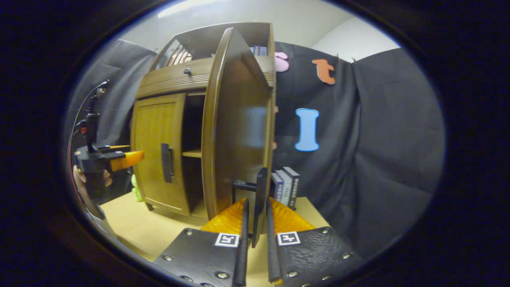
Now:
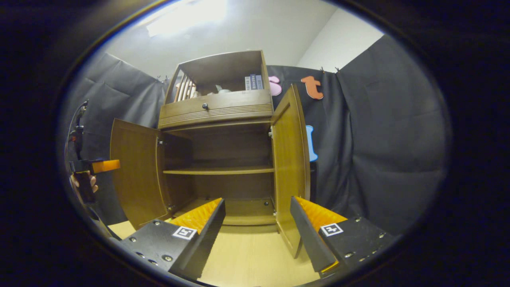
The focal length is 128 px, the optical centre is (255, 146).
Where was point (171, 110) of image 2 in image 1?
[152, 77]
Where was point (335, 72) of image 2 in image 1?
[351, 62]
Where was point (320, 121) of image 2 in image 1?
[327, 107]
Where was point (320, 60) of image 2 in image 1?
[338, 48]
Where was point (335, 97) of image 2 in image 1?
[348, 86]
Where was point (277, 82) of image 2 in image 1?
[285, 58]
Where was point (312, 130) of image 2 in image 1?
[317, 116]
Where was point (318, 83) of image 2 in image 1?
[331, 68]
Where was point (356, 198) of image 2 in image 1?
[350, 200]
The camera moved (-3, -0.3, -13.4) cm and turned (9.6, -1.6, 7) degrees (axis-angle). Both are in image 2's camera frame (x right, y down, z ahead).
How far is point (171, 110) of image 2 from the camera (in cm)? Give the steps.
Same point in image 1: (152, 77)
Lens distortion: too large to triangulate
Depth by eye: about 51.1 cm
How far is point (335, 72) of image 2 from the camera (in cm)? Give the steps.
Same point in image 1: (351, 62)
Lens distortion: too large to triangulate
Depth by eye: about 99.4 cm
